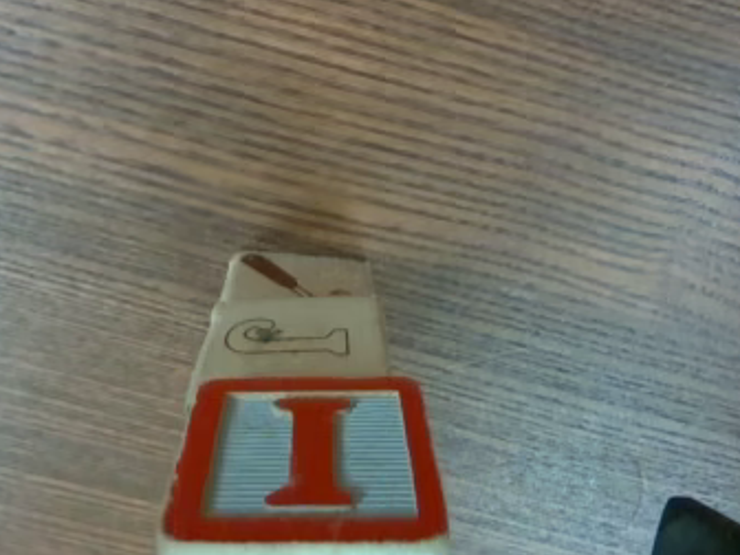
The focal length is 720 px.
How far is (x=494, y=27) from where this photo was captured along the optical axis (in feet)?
0.448

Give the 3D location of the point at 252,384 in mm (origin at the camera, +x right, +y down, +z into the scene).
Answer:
(-16, 14, 94)

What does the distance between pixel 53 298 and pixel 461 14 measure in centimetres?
10.6

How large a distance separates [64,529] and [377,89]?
5.56 inches

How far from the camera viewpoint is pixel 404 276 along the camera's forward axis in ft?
0.518

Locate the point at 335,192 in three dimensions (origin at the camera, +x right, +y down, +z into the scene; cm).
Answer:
(-0.7, -1.8, 14.9)

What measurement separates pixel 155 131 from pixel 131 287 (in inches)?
1.44

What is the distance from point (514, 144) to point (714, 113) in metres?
0.039

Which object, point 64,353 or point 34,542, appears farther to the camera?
point 34,542

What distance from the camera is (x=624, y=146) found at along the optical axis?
0.486ft

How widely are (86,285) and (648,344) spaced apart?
12.8 centimetres

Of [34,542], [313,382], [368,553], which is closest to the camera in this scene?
[368,553]

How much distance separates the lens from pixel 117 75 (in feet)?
0.445

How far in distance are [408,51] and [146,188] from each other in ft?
0.197

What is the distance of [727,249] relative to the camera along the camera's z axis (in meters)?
0.159

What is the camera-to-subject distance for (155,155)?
0.469 ft

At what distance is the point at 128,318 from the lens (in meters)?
0.159

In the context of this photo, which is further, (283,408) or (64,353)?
(64,353)

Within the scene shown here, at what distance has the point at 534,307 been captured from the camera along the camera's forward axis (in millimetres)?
163

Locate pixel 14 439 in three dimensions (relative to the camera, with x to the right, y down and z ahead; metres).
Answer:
(-0.089, 0.041, 0.172)

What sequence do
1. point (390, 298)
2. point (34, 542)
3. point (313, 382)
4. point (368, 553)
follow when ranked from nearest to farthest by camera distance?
point (368, 553) < point (313, 382) < point (390, 298) < point (34, 542)

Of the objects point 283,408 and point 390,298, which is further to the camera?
point 390,298

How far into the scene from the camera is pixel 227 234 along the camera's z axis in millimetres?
151
